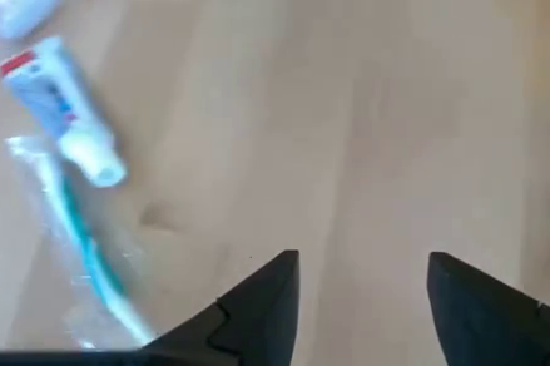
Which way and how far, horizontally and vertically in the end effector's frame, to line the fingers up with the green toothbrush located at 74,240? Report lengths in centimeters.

left: 13.8, then down: 3.2

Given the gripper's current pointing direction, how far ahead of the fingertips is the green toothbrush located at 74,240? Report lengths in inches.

3.3

